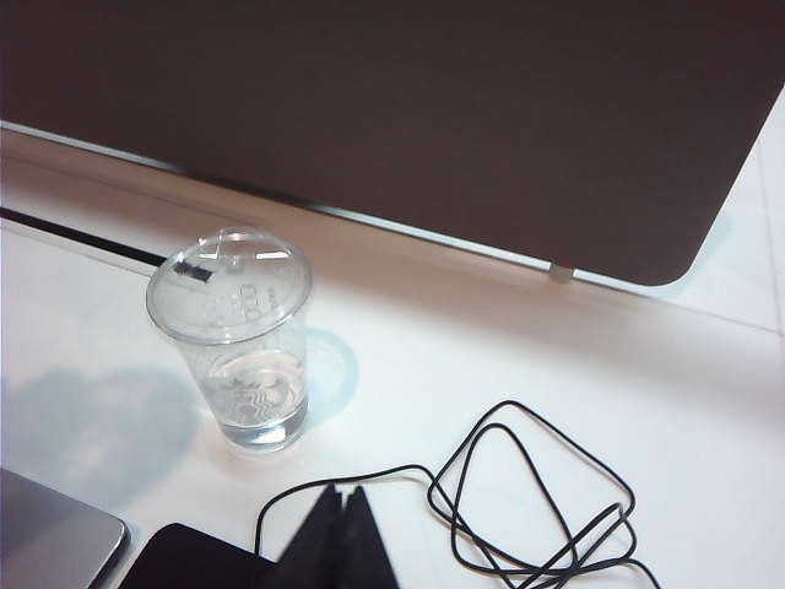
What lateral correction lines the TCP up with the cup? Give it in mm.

left by 96 mm

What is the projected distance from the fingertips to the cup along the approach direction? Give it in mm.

approximately 212 mm

